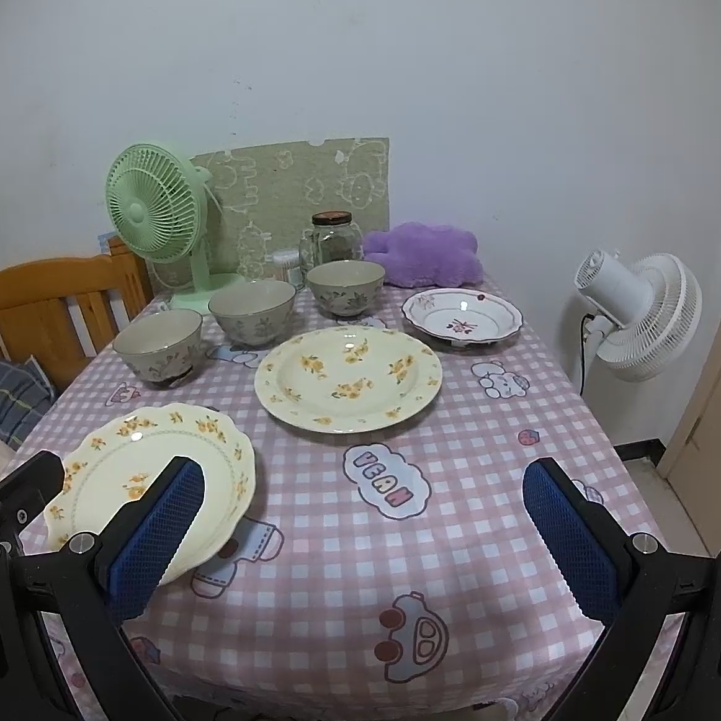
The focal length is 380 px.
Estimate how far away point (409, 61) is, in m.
0.57
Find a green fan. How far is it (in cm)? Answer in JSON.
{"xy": [157, 196], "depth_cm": 48.7}
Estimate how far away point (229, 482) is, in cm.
30.3
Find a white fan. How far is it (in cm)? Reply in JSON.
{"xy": [647, 303], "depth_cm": 59.6}
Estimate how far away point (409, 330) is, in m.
0.56
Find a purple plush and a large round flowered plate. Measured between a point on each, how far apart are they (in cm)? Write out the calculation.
Purple plush: pixel (420, 255), depth ≈ 67.5 cm
Large round flowered plate: pixel (351, 378), depth ≈ 45.1 cm
Gap across the image ≈ 23.7 cm
Depth gap = 67.5 − 45.1 = 22.4 cm
Distance = √(gap across the image² + depth gap²) = √(23.7² + 22.4²) = 32.6 cm
